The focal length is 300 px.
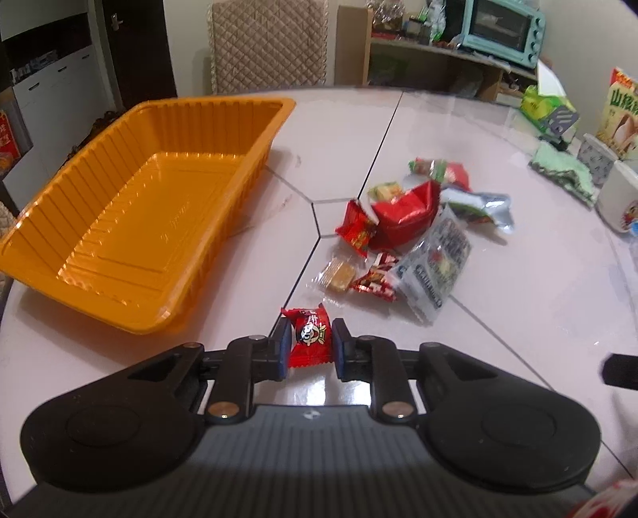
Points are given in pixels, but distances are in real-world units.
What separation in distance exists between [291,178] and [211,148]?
112mm

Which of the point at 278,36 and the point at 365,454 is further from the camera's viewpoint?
the point at 278,36

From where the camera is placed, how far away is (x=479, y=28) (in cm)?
78.6

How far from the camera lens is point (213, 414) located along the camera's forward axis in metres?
0.057

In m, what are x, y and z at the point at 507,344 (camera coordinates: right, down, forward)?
(0.147, 0.069, 0.180)

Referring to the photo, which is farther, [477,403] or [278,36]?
[278,36]

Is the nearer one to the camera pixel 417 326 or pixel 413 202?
pixel 417 326

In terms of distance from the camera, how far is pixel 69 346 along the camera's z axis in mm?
170

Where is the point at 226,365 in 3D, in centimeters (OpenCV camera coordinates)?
(-2.5, 3.4, 8.1)

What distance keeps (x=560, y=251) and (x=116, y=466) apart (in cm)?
37.6

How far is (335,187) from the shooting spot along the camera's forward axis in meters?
0.294

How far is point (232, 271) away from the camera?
0.223 meters

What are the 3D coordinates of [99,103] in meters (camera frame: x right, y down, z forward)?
(-2.021, -1.411, 2.031)

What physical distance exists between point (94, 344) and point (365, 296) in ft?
0.692

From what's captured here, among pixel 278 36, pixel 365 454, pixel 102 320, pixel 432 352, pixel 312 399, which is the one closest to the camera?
pixel 365 454

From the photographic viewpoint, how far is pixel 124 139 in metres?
0.285

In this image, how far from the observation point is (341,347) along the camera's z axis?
4.28 inches

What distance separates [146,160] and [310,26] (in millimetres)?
895

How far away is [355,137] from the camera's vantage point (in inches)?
14.59

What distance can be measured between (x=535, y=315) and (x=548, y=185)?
0.259 meters

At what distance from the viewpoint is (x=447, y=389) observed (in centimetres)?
6.5

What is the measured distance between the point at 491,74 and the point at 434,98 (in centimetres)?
74.9

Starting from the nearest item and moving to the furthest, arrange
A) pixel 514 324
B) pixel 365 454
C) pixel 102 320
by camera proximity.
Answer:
pixel 365 454 < pixel 102 320 < pixel 514 324
